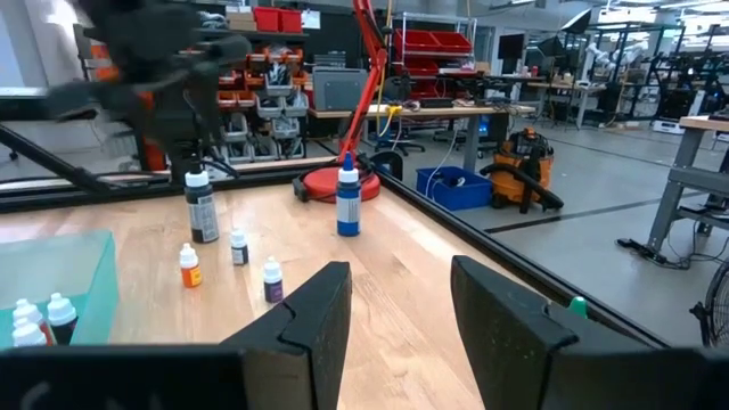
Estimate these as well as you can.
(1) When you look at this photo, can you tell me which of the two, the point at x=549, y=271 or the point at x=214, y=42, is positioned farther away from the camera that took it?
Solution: the point at x=549, y=271
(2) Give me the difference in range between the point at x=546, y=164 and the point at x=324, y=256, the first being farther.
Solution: 245.3 cm
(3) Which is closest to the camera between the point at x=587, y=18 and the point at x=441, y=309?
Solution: the point at x=441, y=309
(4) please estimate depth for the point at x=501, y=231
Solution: 263.0 cm
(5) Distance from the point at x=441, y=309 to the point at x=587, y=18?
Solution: 538.0 cm
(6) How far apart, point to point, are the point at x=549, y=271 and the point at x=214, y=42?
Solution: 43.8 cm
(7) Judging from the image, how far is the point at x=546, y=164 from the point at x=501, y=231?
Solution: 75.7 cm
